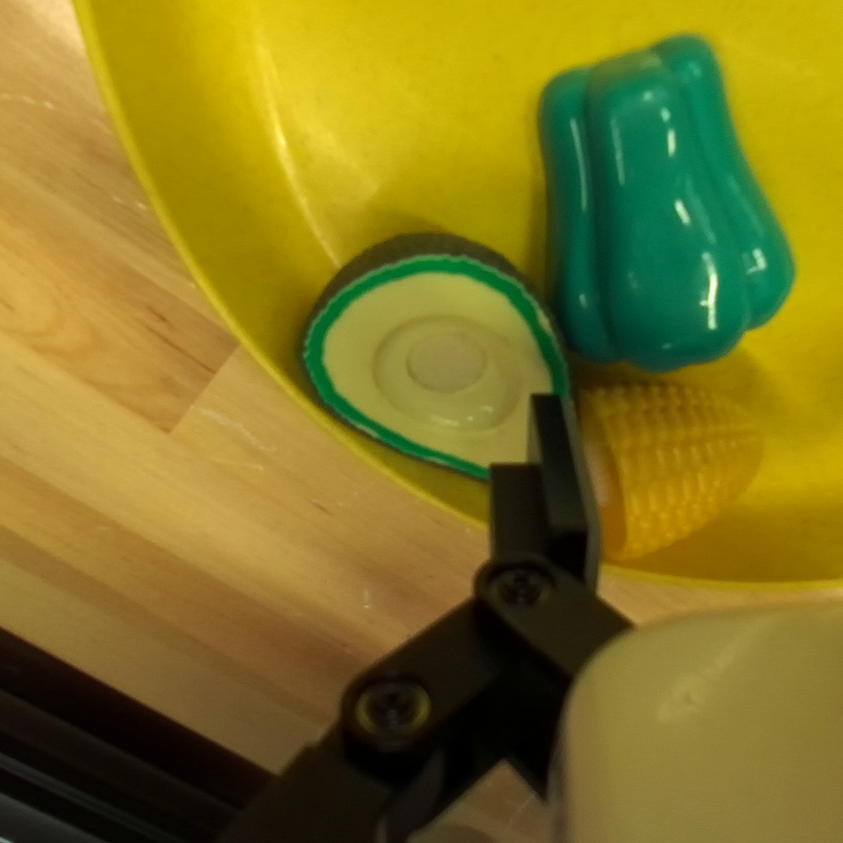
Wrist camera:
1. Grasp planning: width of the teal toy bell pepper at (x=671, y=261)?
approx. 1.5 in
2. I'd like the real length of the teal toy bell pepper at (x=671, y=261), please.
approx. 2.2 in
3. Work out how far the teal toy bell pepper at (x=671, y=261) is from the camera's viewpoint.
approx. 5.7 in
